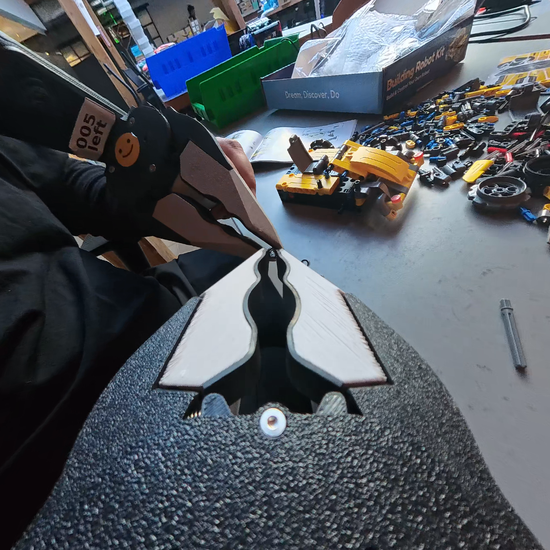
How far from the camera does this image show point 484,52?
0.411 meters

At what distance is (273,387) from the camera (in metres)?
0.165

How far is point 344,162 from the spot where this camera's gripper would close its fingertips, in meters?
0.139

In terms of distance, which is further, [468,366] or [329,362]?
[468,366]

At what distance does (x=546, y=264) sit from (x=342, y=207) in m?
0.157

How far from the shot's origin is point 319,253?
0.229 m

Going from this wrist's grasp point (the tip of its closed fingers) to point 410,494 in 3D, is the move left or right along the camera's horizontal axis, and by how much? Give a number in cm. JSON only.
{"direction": "right", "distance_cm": 2.5}

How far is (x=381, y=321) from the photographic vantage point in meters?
0.084

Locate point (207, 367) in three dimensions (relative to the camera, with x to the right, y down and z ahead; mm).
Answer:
(-20, 27, 68)

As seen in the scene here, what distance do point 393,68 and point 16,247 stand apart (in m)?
0.501

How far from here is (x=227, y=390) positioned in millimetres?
67

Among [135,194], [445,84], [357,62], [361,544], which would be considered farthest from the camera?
[357,62]

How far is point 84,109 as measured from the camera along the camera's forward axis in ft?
0.492

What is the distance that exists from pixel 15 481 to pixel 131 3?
7.457m

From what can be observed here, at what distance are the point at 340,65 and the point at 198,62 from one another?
0.602m

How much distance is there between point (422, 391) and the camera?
6.2cm

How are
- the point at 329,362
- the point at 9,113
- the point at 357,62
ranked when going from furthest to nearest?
the point at 357,62 → the point at 9,113 → the point at 329,362

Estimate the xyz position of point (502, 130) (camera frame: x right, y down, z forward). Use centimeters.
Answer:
(25.8, -16.4, 26.2)

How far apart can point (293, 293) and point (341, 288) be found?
0.108 m

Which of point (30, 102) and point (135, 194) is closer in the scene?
point (30, 102)

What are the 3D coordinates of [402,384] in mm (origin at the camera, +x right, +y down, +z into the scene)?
(35, 30, 64)

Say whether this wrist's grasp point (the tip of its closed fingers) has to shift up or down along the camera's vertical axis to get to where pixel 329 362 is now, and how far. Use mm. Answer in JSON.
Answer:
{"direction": "down", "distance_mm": 40}

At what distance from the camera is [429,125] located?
0.297 m

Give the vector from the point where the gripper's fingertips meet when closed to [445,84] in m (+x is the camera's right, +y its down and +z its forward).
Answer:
(0.280, -0.300, 0.227)

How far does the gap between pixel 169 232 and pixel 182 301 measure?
0.664 feet

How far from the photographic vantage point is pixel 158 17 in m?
4.637

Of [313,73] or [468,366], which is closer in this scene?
[468,366]
